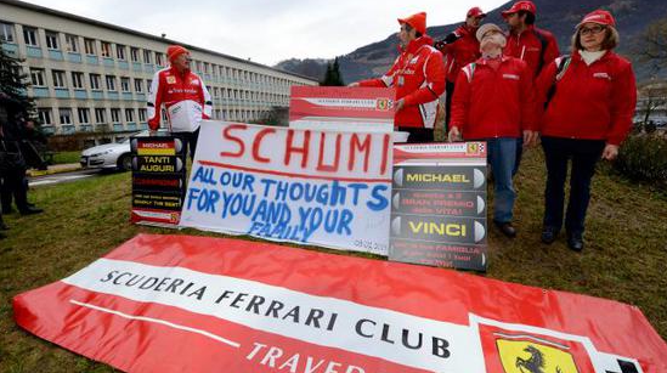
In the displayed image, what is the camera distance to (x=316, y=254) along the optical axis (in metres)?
3.05

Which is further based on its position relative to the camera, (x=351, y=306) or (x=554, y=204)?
(x=554, y=204)

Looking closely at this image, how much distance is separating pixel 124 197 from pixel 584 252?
6.27 meters

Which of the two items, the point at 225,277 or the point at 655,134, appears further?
the point at 655,134

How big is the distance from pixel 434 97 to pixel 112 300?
11.3ft

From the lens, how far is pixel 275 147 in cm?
374

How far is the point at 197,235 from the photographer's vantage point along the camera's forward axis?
12.1 ft

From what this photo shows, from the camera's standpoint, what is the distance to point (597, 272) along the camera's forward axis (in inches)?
116

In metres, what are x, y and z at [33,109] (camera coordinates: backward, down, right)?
(-18.16, -4.17, -16.35)

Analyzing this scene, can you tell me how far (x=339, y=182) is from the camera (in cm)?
348

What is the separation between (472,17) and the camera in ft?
15.0

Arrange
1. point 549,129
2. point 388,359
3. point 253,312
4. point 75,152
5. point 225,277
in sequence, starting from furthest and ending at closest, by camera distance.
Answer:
point 75,152, point 549,129, point 225,277, point 253,312, point 388,359

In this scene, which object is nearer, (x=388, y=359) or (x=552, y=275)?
(x=388, y=359)

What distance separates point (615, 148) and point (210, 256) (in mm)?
3610

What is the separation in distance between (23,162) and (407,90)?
5.42m

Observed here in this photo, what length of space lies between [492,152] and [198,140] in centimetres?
325

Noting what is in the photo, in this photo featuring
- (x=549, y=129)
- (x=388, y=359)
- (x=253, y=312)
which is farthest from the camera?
(x=549, y=129)

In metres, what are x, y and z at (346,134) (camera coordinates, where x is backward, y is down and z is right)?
(-3.55, -0.54, 0.13)

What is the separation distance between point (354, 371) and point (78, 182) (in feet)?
37.3

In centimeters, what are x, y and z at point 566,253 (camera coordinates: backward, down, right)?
(-327, 63, 218)

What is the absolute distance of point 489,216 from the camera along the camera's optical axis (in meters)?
4.05

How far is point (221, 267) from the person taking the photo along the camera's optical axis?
2.77m

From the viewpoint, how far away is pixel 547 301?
2383 millimetres
